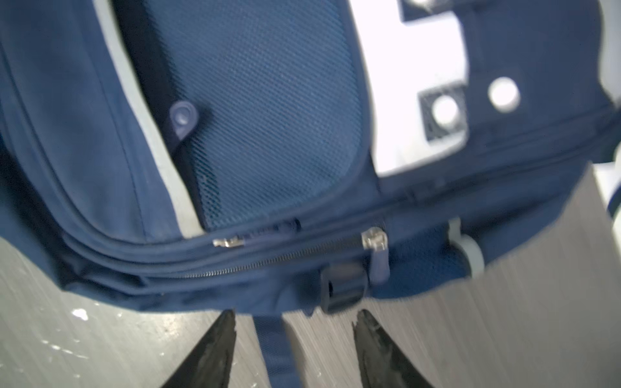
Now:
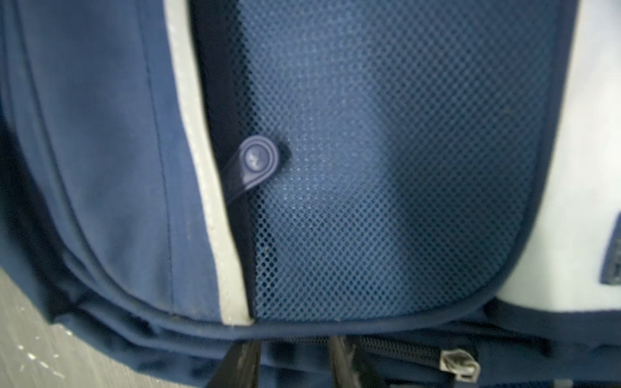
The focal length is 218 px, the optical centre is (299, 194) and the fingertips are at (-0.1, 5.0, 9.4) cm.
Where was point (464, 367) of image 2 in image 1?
[376, 237]
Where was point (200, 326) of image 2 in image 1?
[167, 244]
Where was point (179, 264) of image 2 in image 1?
[145, 206]
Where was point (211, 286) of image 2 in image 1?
[169, 211]
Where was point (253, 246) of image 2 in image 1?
[195, 179]
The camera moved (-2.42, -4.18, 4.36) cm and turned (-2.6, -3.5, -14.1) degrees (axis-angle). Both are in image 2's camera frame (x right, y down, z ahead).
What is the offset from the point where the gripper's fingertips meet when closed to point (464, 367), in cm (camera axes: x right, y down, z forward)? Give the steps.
Same point in image 1: (376, 237)
Lens distortion: small
Without the rotation = (376, 237) rotated by (2.6, 3.5, 14.1) degrees = (378, 247)
Shift in y = 247 - 367 = -120 px
Pixels from centre = 247 - 194 = 53 px
Depth = (focal length * move down - pixels from centre * move ahead) / shift = (218 * (-4.18) - 53 * 4.36) / (-120) = (-911.24 - 231.08) / (-120) = -1142.32 / (-120) = 9.5 cm
Right of the camera ≈ 7.2 cm
Down from the camera ≈ 7.1 cm
From the fingertips = (right, down, depth) - fingertips = (7.2, 7.1, 9.5) - (-0.1, 5.0, 9.4) = (7.3, 2.1, 0.1) cm
Would the fingertips close on that exact spot? no
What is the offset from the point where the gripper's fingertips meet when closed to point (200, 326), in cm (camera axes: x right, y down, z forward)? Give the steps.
Same point in image 1: (167, 244)
Lens distortion: small
Without the rotation = (167, 244) rotated by (2.6, 3.5, 14.1) degrees = (179, 202)
Shift in y = 202 - 326 = -124 px
Pixels from centre = 202 - 194 = 8 px
Depth = (focal length * move down - pixels from centre * move ahead) / shift = (218 * (-4.18) - 8 * 4.36) / (-124) = (-911.24 - 34.88) / (-124) = -946.12 / (-124) = 7.6 cm
Right of the camera ≈ -3.5 cm
Down from the camera ≈ 4.3 cm
From the fingertips = (right, down, depth) - fingertips = (-3.5, 4.3, 7.6) - (-0.1, 5.0, 9.4) = (-3.4, -0.7, -1.8) cm
Would the fingertips close on that exact spot? maybe
